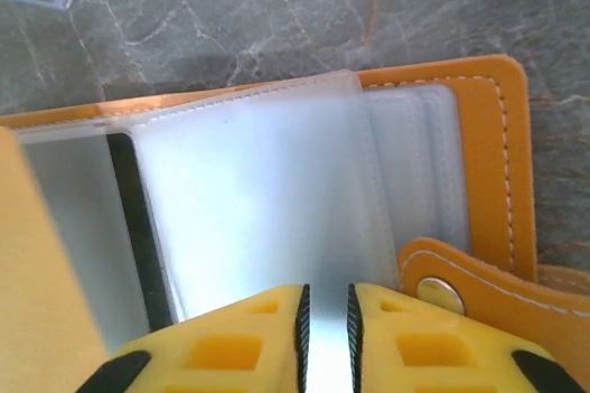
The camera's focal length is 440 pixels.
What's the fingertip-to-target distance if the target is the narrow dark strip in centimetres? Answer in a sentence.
The narrow dark strip is 5.5 cm away.

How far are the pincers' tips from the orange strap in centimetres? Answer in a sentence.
It's 4.0 cm.

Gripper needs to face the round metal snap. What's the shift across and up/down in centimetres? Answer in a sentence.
Shift 2.1 cm right and 1.4 cm up.

